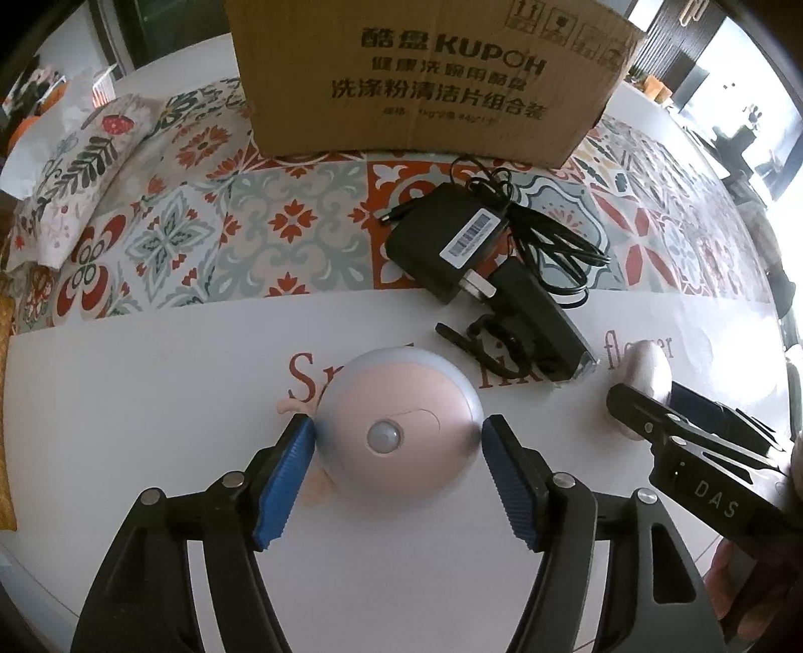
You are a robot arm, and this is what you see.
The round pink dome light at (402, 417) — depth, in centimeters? About 11.1 centimeters from the camera.
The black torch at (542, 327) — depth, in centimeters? About 13.5 centimeters from the camera.
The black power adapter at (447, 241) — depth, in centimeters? About 13.8 centimeters from the camera.
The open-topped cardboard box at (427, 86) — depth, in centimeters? About 13.1 centimeters from the camera.
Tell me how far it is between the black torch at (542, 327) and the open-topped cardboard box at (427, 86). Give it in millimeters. Best guess: 148 millimeters.
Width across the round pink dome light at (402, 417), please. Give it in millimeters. Probably around 65 millimeters.
